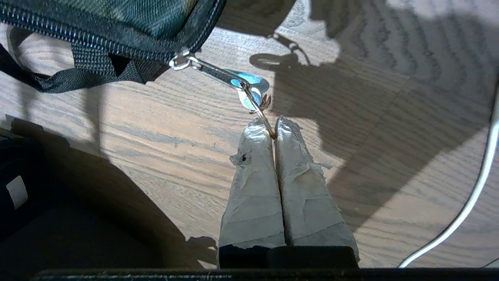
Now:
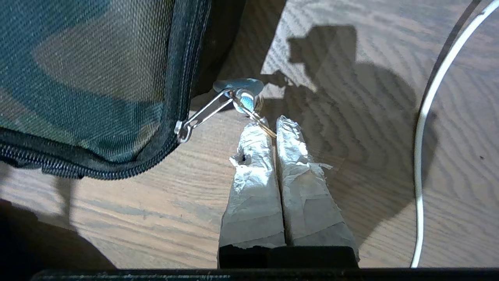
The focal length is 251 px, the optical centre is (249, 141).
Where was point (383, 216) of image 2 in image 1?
[443, 149]
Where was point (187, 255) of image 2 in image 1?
[219, 187]
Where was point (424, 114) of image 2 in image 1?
out of view
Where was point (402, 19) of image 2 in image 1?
out of view
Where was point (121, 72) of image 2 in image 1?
out of view
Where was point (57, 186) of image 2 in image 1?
[85, 110]
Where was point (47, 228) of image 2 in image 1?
[79, 156]
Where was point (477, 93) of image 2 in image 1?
out of view
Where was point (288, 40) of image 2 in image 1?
out of view
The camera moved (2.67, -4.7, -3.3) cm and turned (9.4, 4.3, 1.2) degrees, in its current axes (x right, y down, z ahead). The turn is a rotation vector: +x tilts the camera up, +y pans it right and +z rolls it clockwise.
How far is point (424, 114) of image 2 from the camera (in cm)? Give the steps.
In image 1: out of view, so can't triangulate
Depth ~ 26.8 cm
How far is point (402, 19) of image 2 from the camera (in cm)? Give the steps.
In image 1: out of view, so can't triangulate
Depth ~ 24.2 cm
